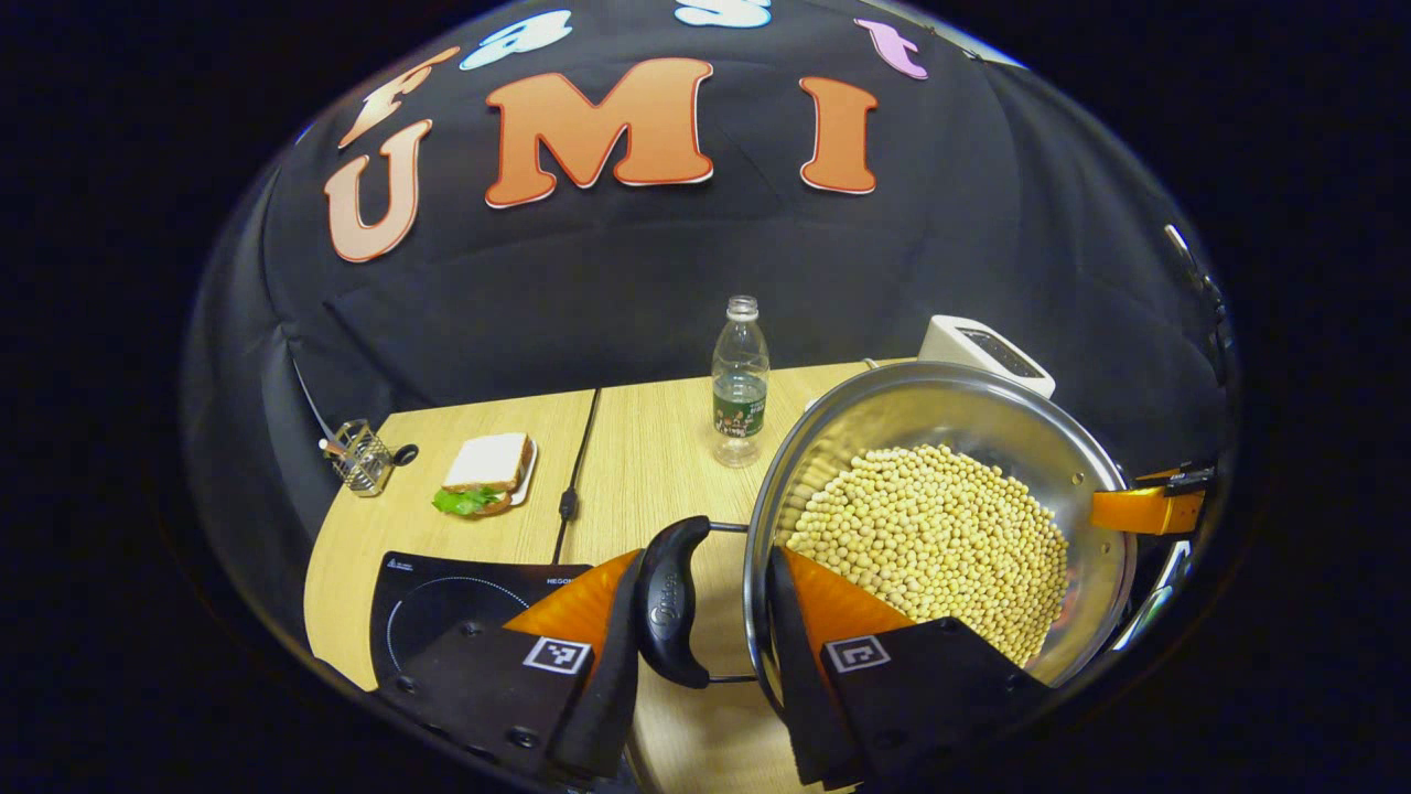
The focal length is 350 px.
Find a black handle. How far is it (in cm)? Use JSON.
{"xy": [664, 597], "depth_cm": 10.4}
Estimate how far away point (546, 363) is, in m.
0.591
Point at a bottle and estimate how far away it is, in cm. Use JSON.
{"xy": [742, 351], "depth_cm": 34.4}
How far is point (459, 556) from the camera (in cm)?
28.5
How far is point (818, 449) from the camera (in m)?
0.191
